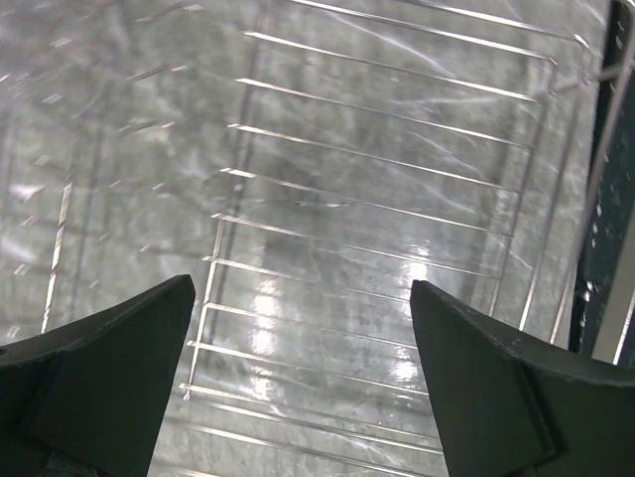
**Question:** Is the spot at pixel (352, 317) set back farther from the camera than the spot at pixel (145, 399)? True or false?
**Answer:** true

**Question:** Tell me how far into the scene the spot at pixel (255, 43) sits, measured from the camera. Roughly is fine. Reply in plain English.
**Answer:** The spot at pixel (255, 43) sits 11 in from the camera.

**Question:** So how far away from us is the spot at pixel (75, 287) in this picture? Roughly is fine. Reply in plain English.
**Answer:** In this image, the depth of the spot at pixel (75, 287) is roughly 12 in.

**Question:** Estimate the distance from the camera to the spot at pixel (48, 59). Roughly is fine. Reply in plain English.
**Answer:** The camera sees the spot at pixel (48, 59) at a depth of 11 in.

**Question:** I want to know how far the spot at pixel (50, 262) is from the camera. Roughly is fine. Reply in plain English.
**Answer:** The spot at pixel (50, 262) sits 12 in from the camera.

